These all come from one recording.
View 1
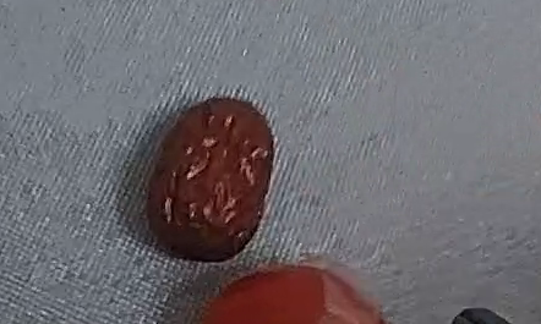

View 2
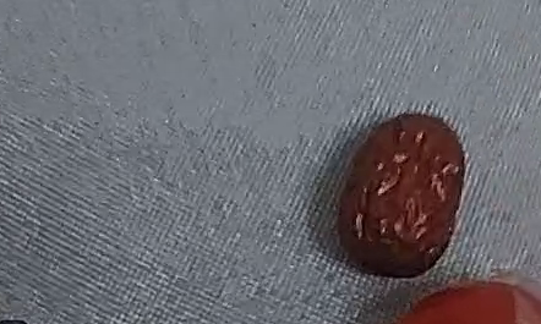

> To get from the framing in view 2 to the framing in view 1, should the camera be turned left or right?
right
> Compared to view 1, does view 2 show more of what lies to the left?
yes
